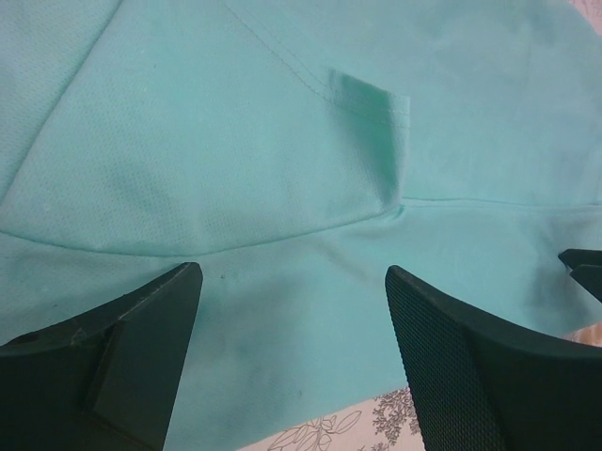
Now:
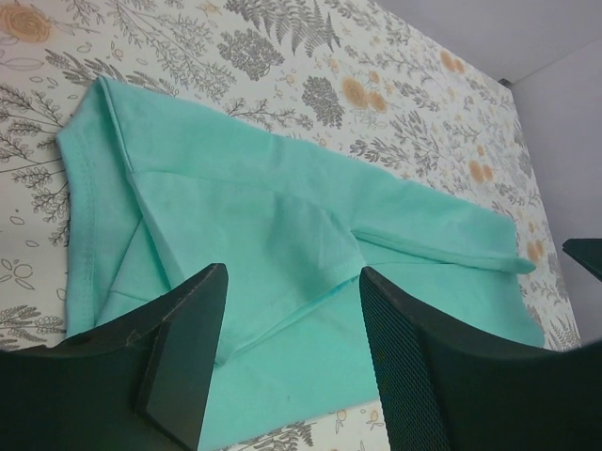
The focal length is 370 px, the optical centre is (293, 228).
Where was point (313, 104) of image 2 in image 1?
out of view
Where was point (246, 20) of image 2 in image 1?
out of view
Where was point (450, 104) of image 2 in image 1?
out of view
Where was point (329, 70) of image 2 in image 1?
out of view
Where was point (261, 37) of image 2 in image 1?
out of view
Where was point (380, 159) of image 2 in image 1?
out of view
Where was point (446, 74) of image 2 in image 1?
out of view
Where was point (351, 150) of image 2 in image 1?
out of view
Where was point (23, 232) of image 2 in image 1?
out of view
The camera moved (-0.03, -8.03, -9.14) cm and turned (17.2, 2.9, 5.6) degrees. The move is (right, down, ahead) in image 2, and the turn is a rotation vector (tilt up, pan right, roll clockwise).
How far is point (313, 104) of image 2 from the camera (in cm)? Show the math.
Same point in image 1: out of view, so can't triangulate
Estimated depth ≈ 38.5 cm
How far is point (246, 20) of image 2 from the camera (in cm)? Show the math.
Same point in image 1: out of view, so can't triangulate
Estimated depth ≈ 36.0 cm
